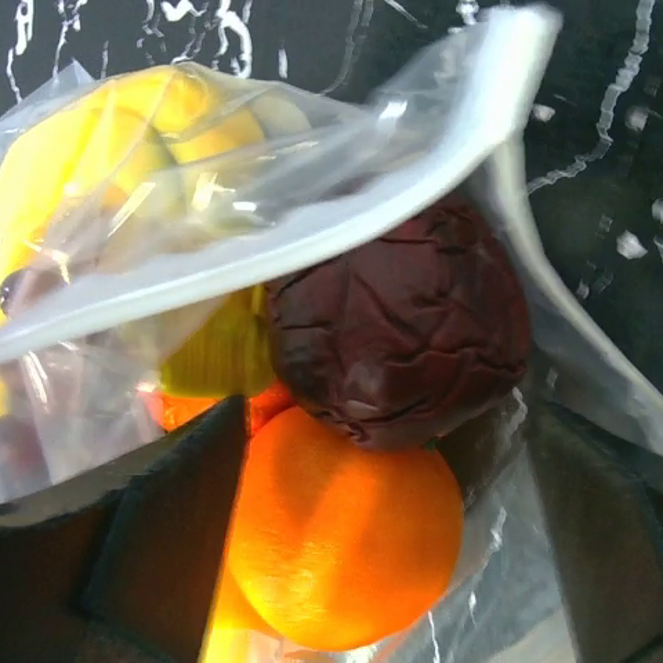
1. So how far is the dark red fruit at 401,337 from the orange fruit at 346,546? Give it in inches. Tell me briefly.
Approximately 2.3 inches.
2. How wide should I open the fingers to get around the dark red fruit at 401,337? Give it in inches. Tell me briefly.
2.6 inches
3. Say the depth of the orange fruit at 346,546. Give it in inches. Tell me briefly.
About 5.6 inches.
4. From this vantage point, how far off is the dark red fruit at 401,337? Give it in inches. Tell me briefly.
Approximately 5.0 inches.
